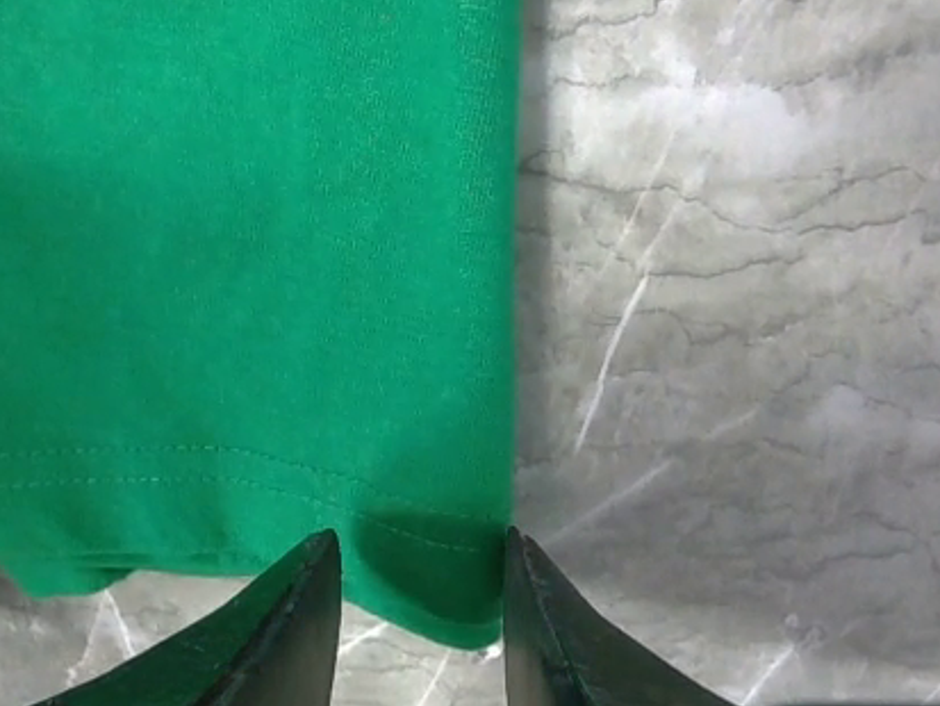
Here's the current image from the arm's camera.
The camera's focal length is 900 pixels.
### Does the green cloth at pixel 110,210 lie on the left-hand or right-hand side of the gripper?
The answer is left.

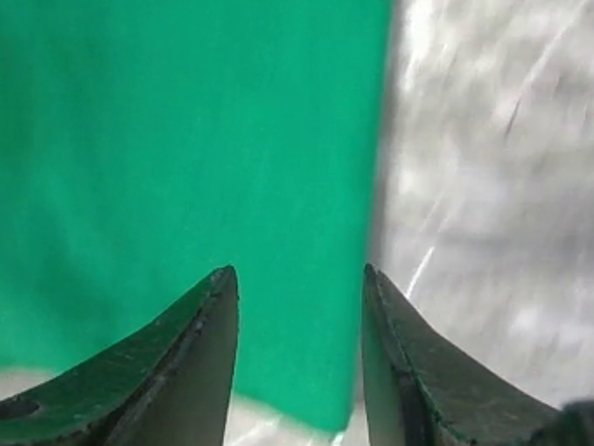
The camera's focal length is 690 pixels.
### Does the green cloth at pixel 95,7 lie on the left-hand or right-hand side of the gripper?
The answer is left.

